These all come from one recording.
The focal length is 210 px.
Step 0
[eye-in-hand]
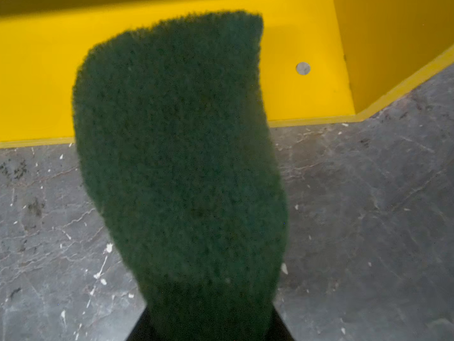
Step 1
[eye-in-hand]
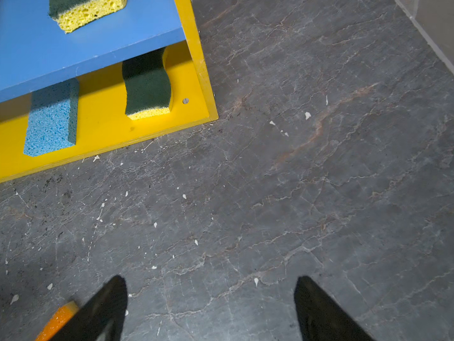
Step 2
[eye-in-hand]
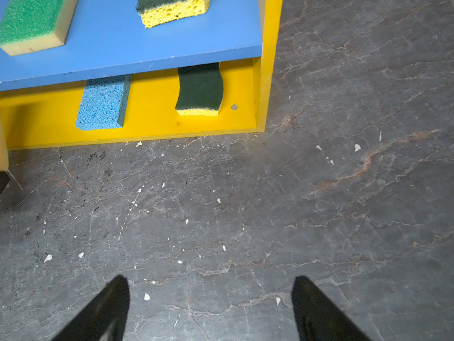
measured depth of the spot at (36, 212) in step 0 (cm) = 14.8
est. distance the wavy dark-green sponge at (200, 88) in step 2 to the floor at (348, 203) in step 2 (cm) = 24.4
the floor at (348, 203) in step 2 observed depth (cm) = 27.6
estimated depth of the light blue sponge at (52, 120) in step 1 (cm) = 31.1
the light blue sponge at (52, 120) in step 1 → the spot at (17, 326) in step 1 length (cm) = 26.4
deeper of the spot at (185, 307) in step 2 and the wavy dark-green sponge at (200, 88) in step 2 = wavy dark-green sponge at (200, 88) in step 2
